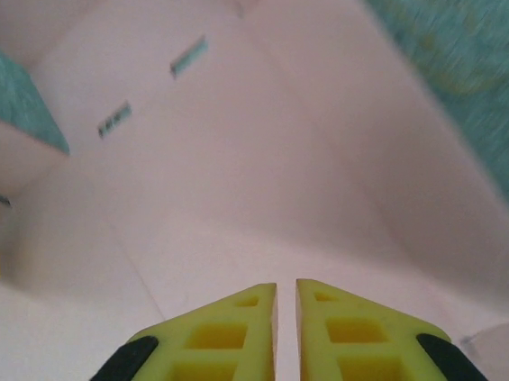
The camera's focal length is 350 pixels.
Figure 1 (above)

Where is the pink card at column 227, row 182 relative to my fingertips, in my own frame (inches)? Left: 0.9 in, then up: 0.2 in, then forward: 2.3 in.
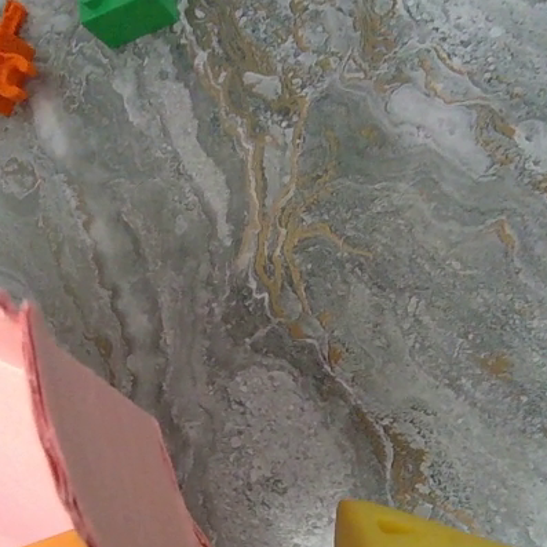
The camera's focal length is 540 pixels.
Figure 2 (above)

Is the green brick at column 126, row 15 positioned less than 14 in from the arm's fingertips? Yes.
